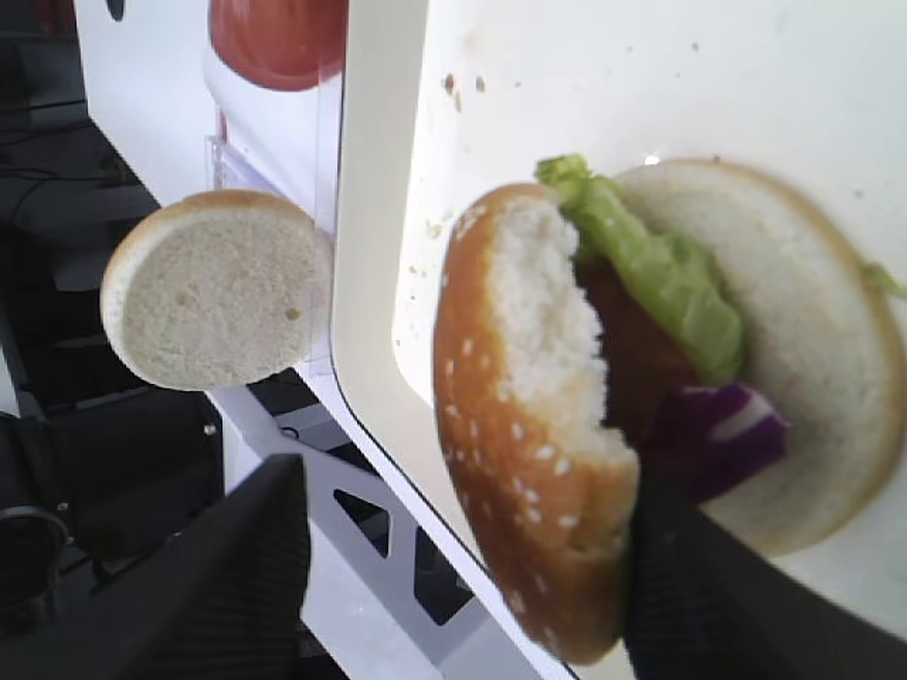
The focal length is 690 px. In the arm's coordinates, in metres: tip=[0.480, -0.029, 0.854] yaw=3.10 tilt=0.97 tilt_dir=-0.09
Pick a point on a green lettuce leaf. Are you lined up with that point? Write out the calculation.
Green lettuce leaf: at (666, 269)
Going straight down, the gripper lands at: (637, 437)
Error right in the picture ≈ 0.002 m
Error up in the picture ≈ 0.036 m
Picture right, in the arm's axes = (cos(yaw), sin(yaw)) = (cos(3.10), sin(3.10)) = (-0.999, 0.042)
Picture up, in the arm's axes = (-sin(yaw), cos(yaw)) = (-0.042, -0.999)
Move = error right * picture right + error up * picture up = 0.002 * (-0.999, 0.042) + 0.036 * (-0.042, -0.999) = (-0.004, -0.036) m
Target = tip + move = (0.480, -0.029) + (-0.004, -0.036) = (0.476, -0.065) m
Distance to move = sqrt((-0.004)^2 + (-0.036)^2) = 0.036 m
Lined up (within 0.02 m)? 0.036 >= 0.02, so no
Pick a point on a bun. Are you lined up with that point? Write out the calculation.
Bun: at (216, 289)
Going straight down, the gripper lands at: (637, 437)
Error right in the picture ≈ -0.191 m
Error up in the picture ≈ -0.013 m, ignoring height (the point only appears above the landing spot because of the viewpoint)
Picture right, in the arm's axes = (cos(yaw), sin(yaw)) = (cos(3.10), sin(3.10)) = (-0.999, 0.042)
Picture up, in the arm's axes = (-sin(yaw), cos(yaw)) = (-0.042, -0.999)
Move = error right * picture right + error up * picture up = -0.191 * (-0.999, 0.042) + (-0.013) * (-0.042, -0.999) = (0.191, 0.005) m
Target = tip + move = (0.480, -0.029) + (0.191, 0.005) = (0.671, -0.024) m
Distance to move = sqrt(0.191^2 + 0.005^2) = 0.191 m
Lined up (within 0.02 m)? 0.191 >= 0.02, so no
